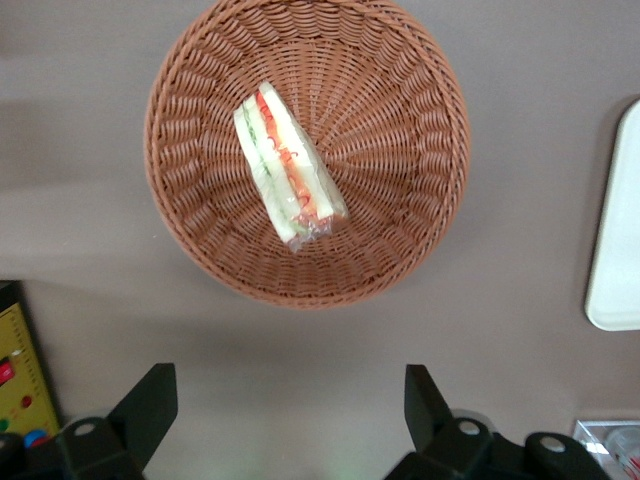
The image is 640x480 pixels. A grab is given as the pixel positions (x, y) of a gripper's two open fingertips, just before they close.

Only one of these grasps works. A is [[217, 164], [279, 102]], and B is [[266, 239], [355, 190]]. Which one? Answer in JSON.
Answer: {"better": "B", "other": "finger_hits_object"}

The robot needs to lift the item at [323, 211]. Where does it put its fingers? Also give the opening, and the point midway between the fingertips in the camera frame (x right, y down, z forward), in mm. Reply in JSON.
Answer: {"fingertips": [[263, 222], [327, 160]], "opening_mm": 74, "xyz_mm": [-23, -42, 312]}

